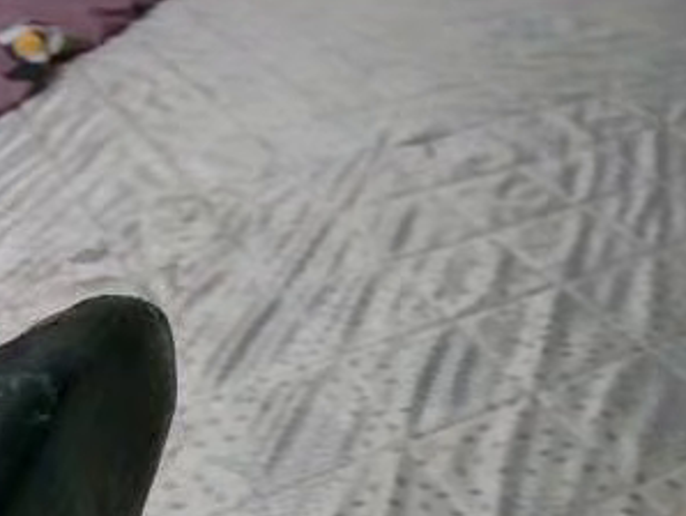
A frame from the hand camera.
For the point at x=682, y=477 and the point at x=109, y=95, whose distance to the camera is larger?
point at x=109, y=95
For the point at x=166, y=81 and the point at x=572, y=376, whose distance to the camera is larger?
point at x=166, y=81
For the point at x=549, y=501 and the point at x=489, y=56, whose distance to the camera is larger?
point at x=489, y=56
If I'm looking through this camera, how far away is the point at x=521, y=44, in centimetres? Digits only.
114.4
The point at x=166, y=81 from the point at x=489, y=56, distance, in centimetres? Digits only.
38.0
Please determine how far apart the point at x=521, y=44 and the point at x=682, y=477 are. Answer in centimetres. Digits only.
71.9
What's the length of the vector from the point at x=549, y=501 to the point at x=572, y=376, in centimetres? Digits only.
11.4
